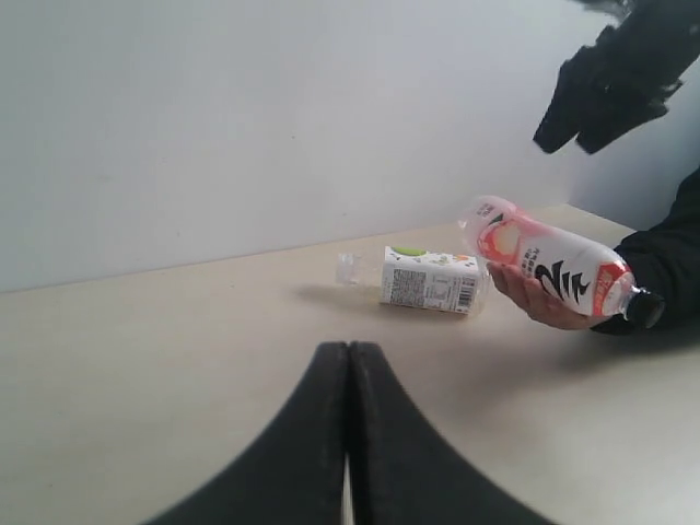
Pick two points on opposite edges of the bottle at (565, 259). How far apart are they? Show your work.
Actual span ≈ 5.3 cm
Edge pixels: (547, 291), (579, 236)
Apparent span = √((579 − 547)² + (291 − 236)²) = 64 px
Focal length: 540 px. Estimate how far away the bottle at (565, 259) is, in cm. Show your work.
Distance = focal length × actual span ÷ apparent span = 540 × 5.3 ÷ 64 = 44.7 cm
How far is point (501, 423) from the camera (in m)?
0.47
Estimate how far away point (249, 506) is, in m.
0.06
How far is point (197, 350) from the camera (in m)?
0.54
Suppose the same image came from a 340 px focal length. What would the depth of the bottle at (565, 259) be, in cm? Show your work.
Distance = focal length × actual span ÷ apparent span = 340 × 5.3 ÷ 64 = 28.2 cm
